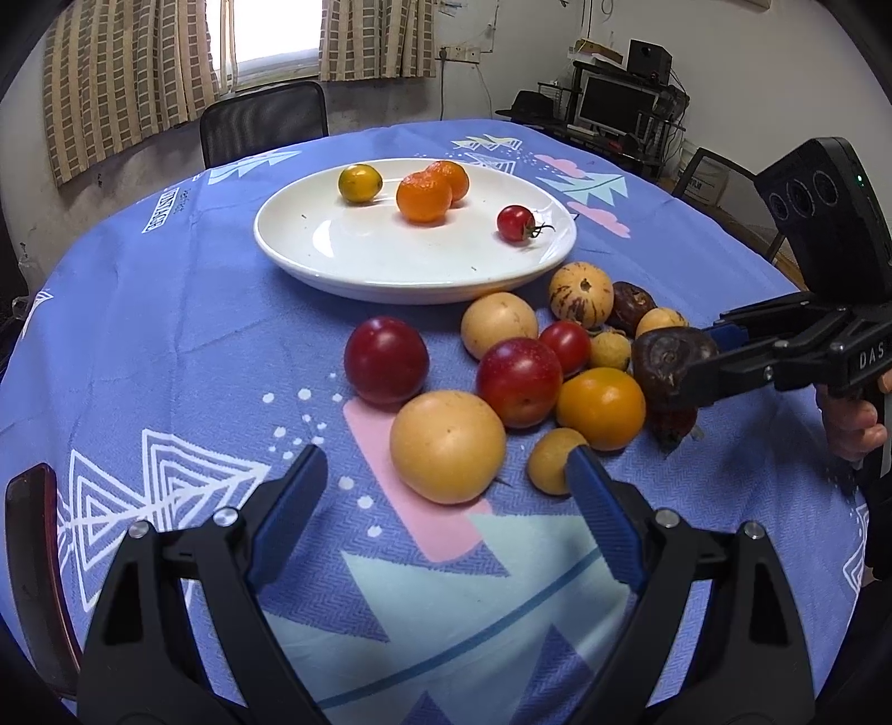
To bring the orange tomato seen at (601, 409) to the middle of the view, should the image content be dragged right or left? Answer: left
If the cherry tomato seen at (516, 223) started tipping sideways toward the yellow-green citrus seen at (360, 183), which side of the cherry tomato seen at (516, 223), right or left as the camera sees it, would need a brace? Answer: left
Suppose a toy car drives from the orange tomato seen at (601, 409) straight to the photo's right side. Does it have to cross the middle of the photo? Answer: no
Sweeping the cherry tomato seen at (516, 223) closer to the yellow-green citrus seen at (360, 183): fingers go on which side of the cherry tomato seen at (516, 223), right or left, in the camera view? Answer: right
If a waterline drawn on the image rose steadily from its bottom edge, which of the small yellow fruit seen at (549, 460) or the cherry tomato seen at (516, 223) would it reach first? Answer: the small yellow fruit
